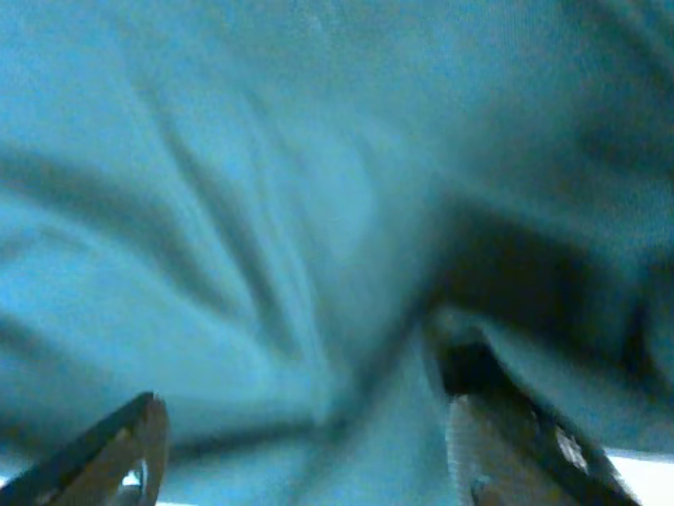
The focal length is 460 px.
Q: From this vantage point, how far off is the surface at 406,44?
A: 16.0 cm
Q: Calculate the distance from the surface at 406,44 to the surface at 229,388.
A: 17.1 cm
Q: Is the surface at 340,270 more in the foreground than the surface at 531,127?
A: Nope
